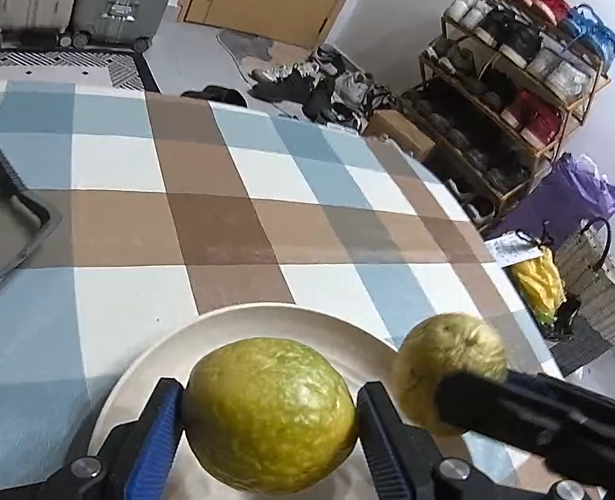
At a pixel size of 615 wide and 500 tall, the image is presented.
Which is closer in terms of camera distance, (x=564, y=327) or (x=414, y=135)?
(x=564, y=327)

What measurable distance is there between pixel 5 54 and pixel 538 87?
1.893 metres

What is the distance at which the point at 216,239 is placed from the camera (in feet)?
0.856

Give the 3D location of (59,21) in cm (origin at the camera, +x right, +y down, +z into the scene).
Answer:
(-85.8, -85.1, 111.1)

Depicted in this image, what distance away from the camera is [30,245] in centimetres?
16.8

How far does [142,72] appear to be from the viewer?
1.279m

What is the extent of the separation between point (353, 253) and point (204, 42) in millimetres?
1814

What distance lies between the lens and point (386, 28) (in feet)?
6.778

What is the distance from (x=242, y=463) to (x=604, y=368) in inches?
83.94

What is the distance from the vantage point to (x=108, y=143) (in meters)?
0.274

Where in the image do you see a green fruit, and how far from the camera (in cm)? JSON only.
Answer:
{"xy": [272, 415], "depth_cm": 9.2}

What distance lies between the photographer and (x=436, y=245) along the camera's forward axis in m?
0.399

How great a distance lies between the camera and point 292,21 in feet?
7.138

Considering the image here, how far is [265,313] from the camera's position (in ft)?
0.666

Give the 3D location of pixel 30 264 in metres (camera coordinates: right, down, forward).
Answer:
(-0.145, 0.005, 0.181)

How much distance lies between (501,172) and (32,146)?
60.98 inches

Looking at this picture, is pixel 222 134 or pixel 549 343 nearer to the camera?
pixel 222 134

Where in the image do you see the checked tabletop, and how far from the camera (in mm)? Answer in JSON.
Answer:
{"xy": [122, 211], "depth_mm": 237}

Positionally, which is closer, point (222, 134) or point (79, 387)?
point (79, 387)
